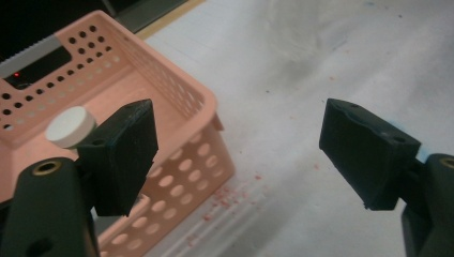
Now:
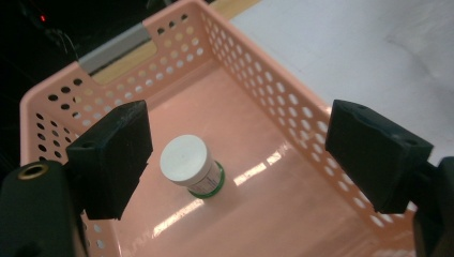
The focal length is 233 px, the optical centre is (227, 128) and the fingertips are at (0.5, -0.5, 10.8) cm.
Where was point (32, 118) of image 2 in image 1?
out of view
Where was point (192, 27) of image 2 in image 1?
[102, 37]
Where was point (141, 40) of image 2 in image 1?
[54, 48]
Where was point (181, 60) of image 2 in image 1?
[99, 66]
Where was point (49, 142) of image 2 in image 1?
out of view
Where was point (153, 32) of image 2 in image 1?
[65, 41]
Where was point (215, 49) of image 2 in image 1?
[129, 57]
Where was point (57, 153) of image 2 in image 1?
out of view
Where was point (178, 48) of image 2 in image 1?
[93, 56]
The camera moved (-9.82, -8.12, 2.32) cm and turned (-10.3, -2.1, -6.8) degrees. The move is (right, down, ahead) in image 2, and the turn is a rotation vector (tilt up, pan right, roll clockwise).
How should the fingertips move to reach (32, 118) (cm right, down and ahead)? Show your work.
Match in image 1: out of view, so can't triangulate
Depth ≈ 22.2 cm
Right of the camera ≈ -18.8 cm
Down from the camera ≈ -1.0 cm
Offset = (right, down, depth) - fingertips = (-18.8, -1.0, 22.2) - (0.5, -0.5, 10.8) = (-19.3, -0.5, 11.4) cm
If I closed now, would that point be between the fingertips? no
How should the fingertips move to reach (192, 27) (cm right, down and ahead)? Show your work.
Match in image 1: (102, 37)
Lens distortion: small
Without the rotation = (102, 37) rotated by (10.3, 2.1, 6.8) degrees = (116, -29)
Disparity in x = 116 - 192 = -76 px
Pixels from centre = 116 - 227 = -111 px
Depth = (focal length · move right - pixels from centre · move ahead) / disparity = (233 · (-9.82) - (-111) · 2.32) / (-76) = (-2288.06 - (-257.52)) / (-76) = -2030.54 / (-76) = 26.7 cm
Right of the camera = (x - centre x) · depth / focal length = (192 - 227) · 26.7 / 233 = -4.0 cm
Down from the camera = (y - centre y) · depth / focal length = (27 - 128) · 26.7 / 233 = -11.6 cm
Offset = (right, down, depth) - fingertips = (-4.0, -11.6, 26.7) - (0.5, -0.5, 10.8) = (-4.5, -11.1, 15.9) cm
If I closed now, would that point be between the fingertips? no
